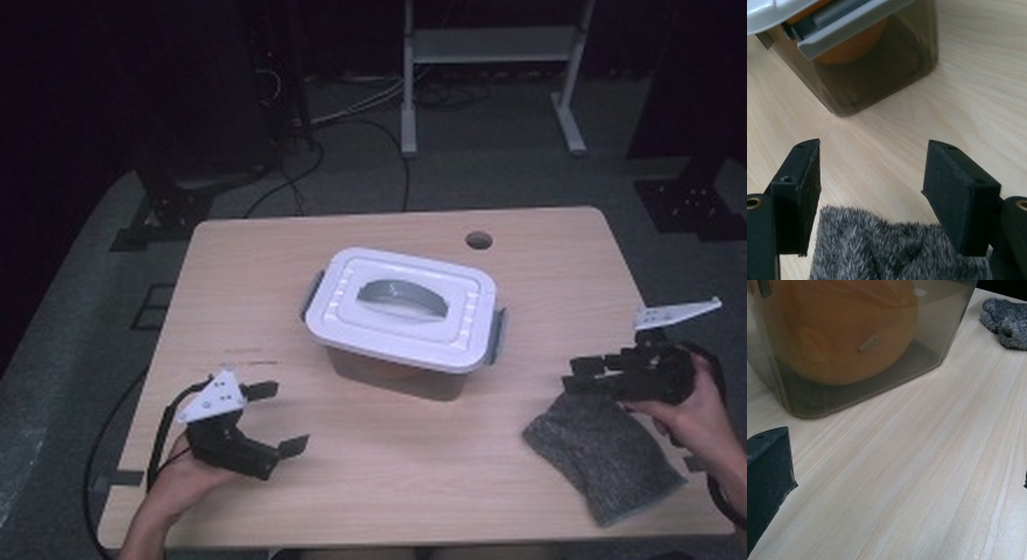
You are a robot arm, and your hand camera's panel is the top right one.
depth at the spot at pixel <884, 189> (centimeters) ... 20.3
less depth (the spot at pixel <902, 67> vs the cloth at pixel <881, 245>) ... cloth at pixel <881, 245>
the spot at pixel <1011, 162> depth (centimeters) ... 18.9
